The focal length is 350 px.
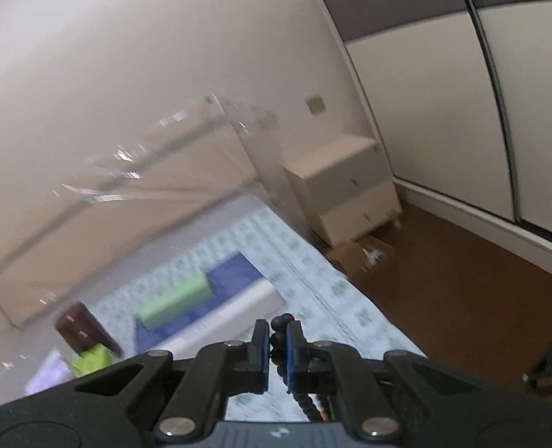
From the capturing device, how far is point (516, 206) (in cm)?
107.3

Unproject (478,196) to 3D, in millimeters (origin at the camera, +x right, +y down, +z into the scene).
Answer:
(838, -124, 1259)

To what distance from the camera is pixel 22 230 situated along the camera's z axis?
1.358m

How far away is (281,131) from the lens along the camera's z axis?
5.416ft

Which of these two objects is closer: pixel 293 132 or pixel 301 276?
pixel 301 276

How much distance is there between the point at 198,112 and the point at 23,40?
0.992 metres

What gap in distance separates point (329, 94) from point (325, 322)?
1.354 m

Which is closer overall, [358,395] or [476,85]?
[358,395]

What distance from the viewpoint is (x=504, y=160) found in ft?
3.355

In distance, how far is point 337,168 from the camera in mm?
1446

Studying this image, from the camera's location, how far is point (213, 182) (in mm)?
1544

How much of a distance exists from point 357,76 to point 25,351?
2.037 meters

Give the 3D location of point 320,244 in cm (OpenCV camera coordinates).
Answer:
(21.3, 9.9, 165.6)

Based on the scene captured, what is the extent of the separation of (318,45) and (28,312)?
202.5 cm

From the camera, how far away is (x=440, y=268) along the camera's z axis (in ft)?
4.249

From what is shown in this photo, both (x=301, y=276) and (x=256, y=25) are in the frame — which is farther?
(x=256, y=25)

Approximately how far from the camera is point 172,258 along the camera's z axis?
4.149ft

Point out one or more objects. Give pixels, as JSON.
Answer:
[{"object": "black bead necklace", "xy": [279, 323]}]
